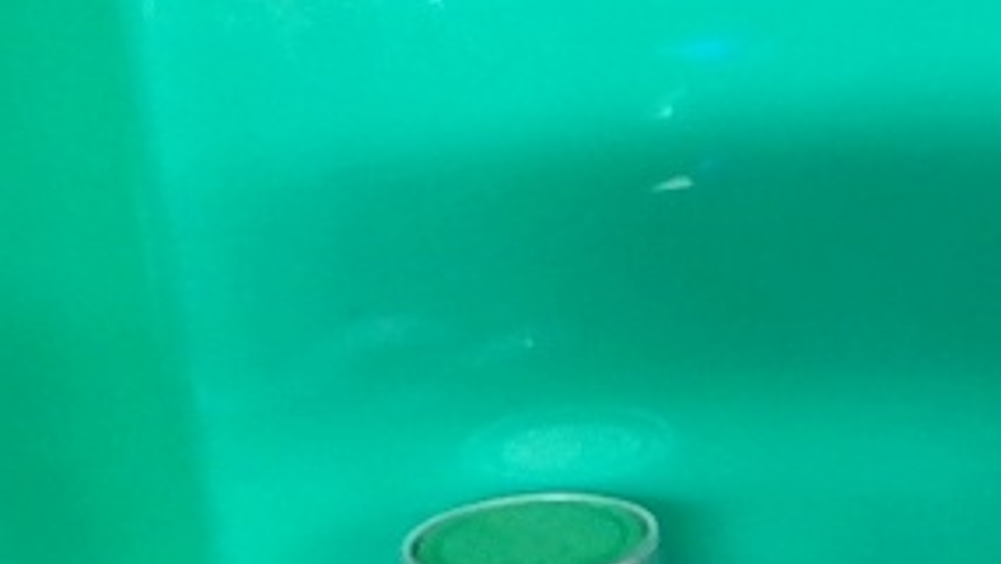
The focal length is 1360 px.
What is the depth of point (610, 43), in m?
0.14
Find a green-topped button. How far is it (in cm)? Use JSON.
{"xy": [540, 541], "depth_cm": 13.9}
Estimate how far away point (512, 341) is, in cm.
14.9
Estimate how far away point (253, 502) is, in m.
0.15
